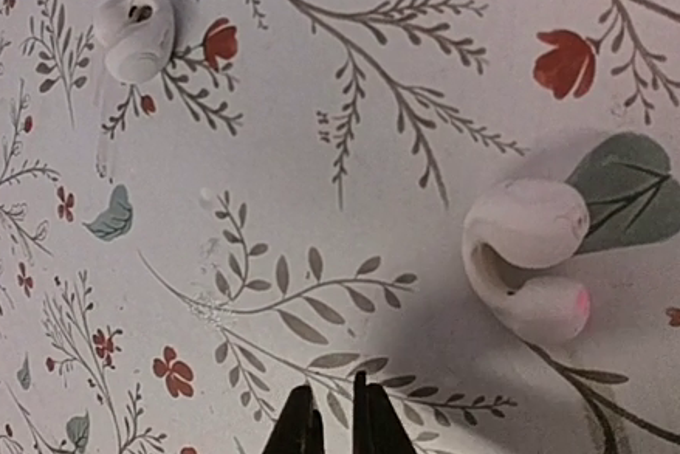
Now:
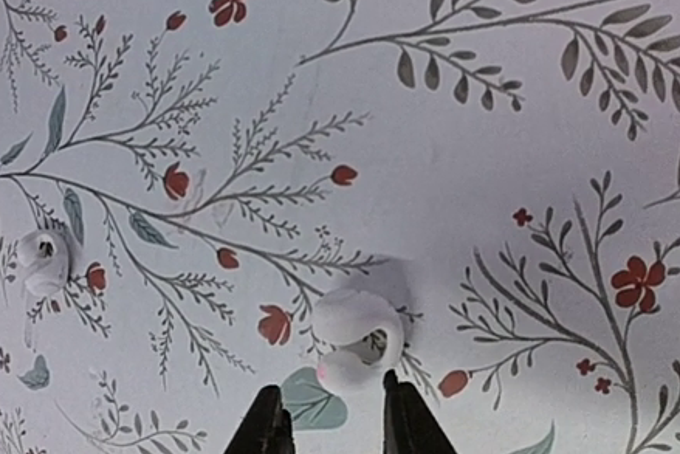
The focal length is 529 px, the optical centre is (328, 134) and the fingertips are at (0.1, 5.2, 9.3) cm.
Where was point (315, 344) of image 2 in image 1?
[640, 89]
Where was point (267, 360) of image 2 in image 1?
[548, 128]
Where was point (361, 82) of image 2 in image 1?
out of view
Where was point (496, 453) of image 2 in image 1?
out of view
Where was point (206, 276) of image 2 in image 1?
out of view
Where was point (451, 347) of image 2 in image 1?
out of view
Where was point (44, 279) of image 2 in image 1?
[136, 49]
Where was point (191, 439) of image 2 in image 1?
[383, 289]
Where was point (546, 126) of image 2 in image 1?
out of view
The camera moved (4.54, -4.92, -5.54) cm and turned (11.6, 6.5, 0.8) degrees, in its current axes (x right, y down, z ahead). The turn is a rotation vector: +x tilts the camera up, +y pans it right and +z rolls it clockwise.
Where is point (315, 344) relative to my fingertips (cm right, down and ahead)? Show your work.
In image 1: (640, 89)
Lens distortion: too large to triangulate
Depth by eye ≈ 13.7 cm
Right of the camera ≈ -0.4 cm
Down from the camera ≈ 5.7 cm
From the fingertips = (right, down, depth) - fingertips = (-0.4, 5.7, 13.7) - (0.1, 5.2, 9.3) = (-0.5, 0.5, 4.4) cm
Between the fingers? no
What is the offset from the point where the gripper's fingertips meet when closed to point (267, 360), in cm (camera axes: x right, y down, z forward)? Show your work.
In image 1: (548, 128)
Lens distortion: large, but it has little effect on this depth
With the camera's turn undone = (548, 128) rotated by (-11.6, -6.5, -0.8) degrees = (484, 232)
Disparity in x = 484 - 267 = 217 px
Pixels from centre = 484 - 328 = 156 px
Depth = (focal length * move right - pixels from centre * move ahead) / disparity = (529 * 4.54 - 156 * (-5.54)) / 217 = (2401.66 - (-864.24)) / 217 = 3265.9 / 217 = 15.1 cm
Right of the camera ≈ -1.9 cm
Down from the camera ≈ 6.8 cm
From the fingertips = (right, down, depth) - fingertips = (-1.9, 6.8, 15.1) - (0.1, 5.2, 9.3) = (-2.0, 1.6, 5.8) cm
Between the fingers? no
